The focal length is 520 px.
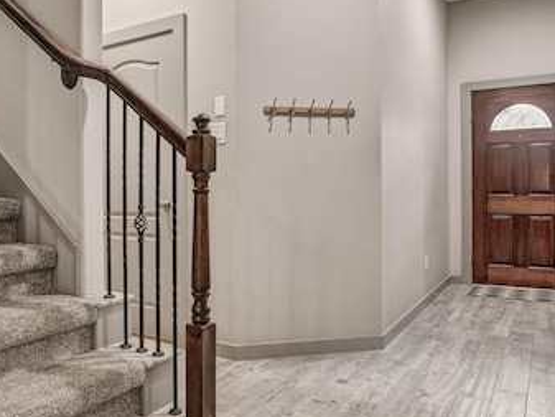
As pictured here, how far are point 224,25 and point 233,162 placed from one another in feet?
2.61

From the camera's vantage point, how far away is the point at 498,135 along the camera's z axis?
17.3 feet

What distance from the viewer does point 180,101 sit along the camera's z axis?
316cm

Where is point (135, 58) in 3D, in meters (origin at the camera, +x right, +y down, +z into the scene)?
(-0.94, -0.99, 3.35)

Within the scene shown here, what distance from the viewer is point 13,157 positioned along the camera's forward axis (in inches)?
85.9

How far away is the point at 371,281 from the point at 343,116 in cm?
103

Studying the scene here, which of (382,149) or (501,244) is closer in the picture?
(382,149)

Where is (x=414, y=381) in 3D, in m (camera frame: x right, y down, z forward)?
(0.69, 0.88, 2.78)

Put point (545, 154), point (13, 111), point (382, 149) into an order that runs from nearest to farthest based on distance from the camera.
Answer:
point (13, 111) → point (382, 149) → point (545, 154)

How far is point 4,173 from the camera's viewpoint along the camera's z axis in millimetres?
2207

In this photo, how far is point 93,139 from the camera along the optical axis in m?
2.02

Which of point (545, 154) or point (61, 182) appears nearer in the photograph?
point (61, 182)

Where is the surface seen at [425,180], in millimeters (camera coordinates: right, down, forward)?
(1234, -243, 4485)

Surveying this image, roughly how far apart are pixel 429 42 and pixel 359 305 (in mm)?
2569

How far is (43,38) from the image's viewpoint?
1.90 meters

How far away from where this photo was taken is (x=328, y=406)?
96.2 inches

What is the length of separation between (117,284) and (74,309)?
1.45m

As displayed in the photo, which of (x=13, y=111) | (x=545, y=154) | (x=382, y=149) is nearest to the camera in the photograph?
(x=13, y=111)

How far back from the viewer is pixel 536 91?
508 centimetres

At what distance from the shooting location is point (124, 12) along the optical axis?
11.2ft

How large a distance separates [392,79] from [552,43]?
233 centimetres

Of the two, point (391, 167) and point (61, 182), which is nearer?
point (61, 182)

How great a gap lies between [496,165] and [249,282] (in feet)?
10.8
